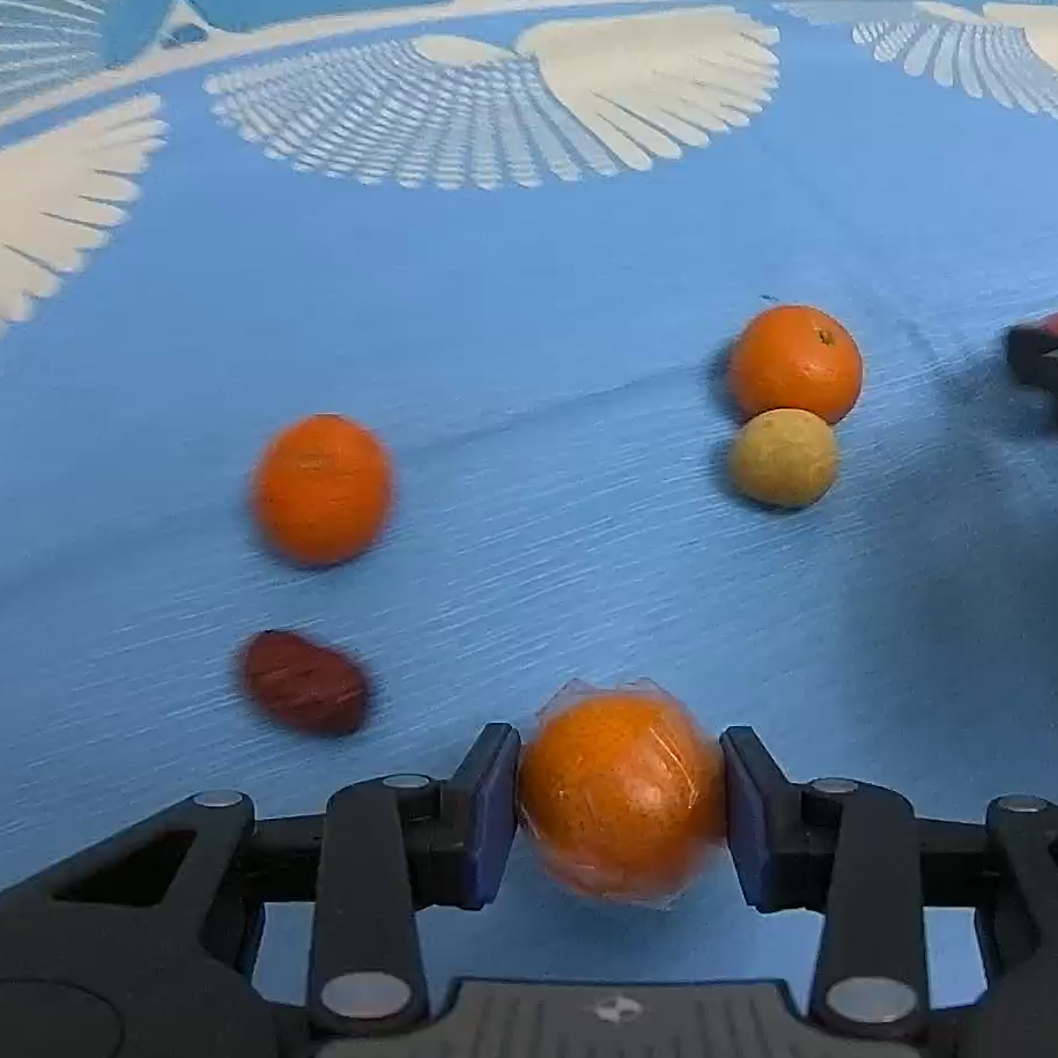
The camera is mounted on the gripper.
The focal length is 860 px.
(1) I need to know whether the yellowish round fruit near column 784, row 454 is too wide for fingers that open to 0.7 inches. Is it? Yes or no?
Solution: Yes.
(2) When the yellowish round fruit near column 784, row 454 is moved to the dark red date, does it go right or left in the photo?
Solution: Left.
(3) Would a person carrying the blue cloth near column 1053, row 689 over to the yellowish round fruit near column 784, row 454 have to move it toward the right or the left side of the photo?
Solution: Left.
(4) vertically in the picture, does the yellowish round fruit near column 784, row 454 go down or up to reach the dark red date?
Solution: Down.
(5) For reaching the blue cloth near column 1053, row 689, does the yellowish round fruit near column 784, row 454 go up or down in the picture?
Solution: Down.
